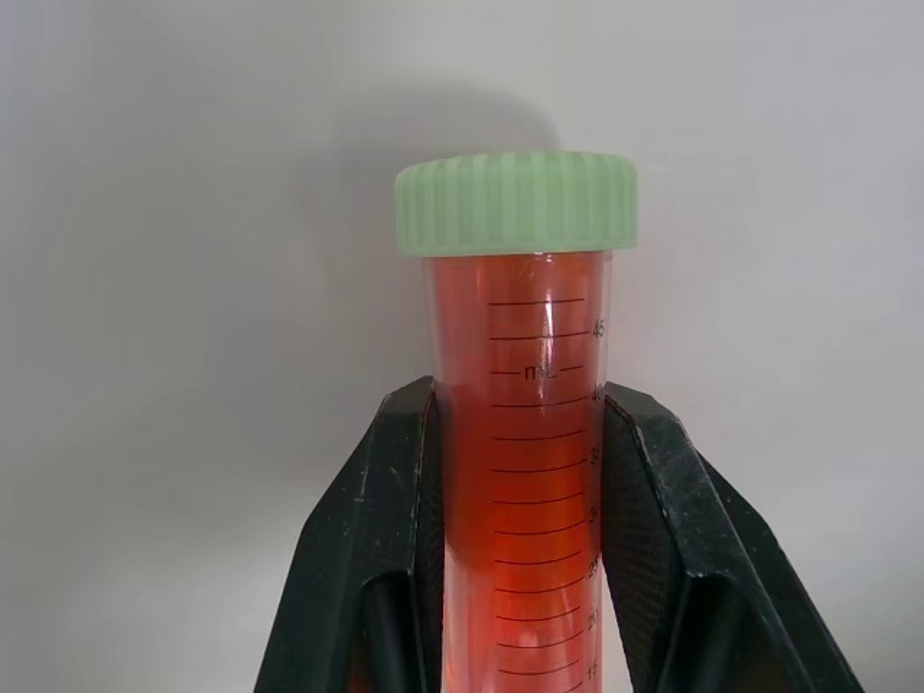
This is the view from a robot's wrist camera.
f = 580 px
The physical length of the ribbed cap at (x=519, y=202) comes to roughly 3.3 cm.
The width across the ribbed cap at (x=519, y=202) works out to 1.3 cm.
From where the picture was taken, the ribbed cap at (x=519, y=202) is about 7.1 cm away.
